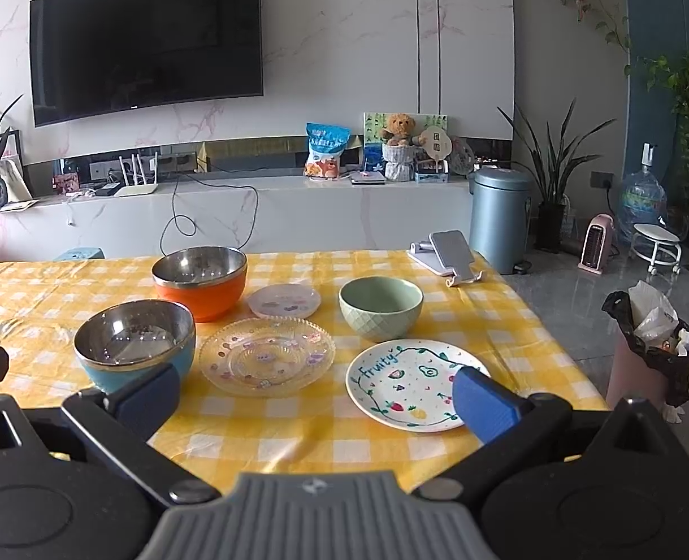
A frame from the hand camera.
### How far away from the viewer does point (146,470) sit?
It's about 5.9 centimetres away.

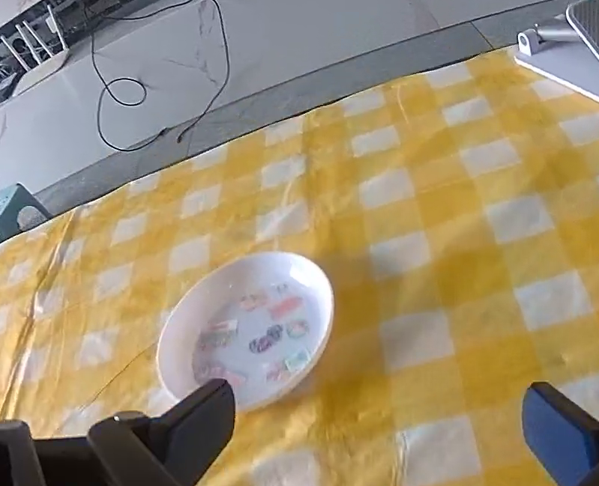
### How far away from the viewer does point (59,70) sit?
It's about 139.9 centimetres away.

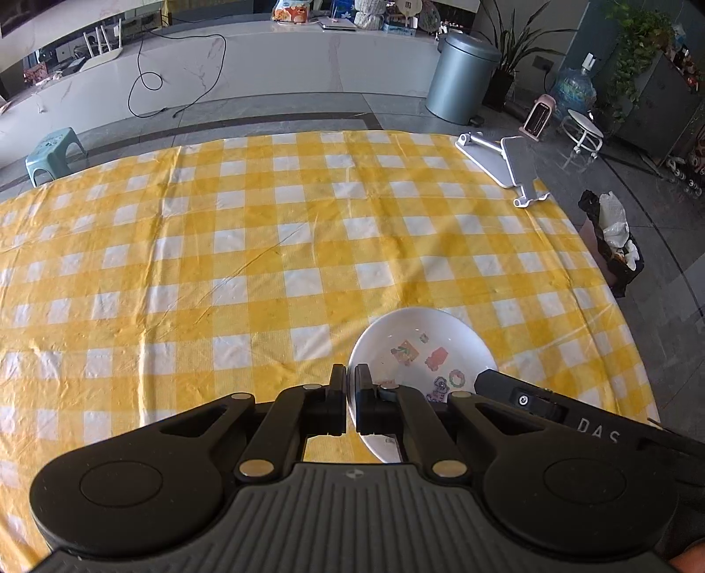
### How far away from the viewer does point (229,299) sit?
It's about 26.4 centimetres away.

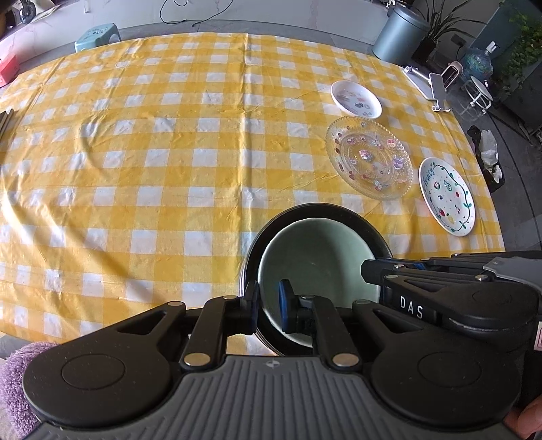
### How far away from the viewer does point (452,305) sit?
It's about 7.4 centimetres away.

